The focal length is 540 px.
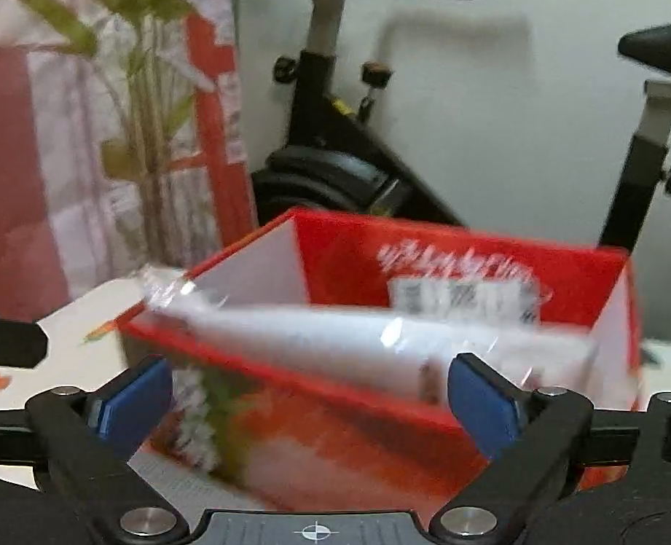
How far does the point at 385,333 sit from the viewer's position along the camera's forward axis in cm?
25.9

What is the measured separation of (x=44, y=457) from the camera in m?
0.077

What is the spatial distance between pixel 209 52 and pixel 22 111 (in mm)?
345

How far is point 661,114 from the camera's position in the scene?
0.699 meters

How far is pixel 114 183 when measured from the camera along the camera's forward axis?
663 millimetres

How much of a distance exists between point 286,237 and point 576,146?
0.795 m

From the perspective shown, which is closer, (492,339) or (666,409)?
(666,409)

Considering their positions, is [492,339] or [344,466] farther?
[344,466]

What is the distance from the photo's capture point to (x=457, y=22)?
41.11 inches

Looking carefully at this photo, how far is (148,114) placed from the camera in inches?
27.20

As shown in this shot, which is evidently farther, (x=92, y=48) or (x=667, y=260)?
(x=667, y=260)

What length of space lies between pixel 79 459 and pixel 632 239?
0.889m

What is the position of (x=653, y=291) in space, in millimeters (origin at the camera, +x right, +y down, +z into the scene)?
(716, 53, 1076)

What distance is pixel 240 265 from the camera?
44.3 centimetres

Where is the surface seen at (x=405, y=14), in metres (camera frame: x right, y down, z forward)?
(0.158, -0.560, 1.086)

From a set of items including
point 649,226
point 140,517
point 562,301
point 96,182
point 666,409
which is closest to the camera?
point 140,517

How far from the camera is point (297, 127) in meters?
0.982

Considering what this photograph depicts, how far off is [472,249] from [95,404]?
383mm

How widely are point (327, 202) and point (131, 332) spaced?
70.0 centimetres

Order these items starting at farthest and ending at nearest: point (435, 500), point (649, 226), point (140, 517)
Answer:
point (649, 226) → point (435, 500) → point (140, 517)

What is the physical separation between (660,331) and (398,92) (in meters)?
0.826

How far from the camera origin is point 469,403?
0.119m

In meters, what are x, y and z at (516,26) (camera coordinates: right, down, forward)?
(0.378, -0.498, 0.992)
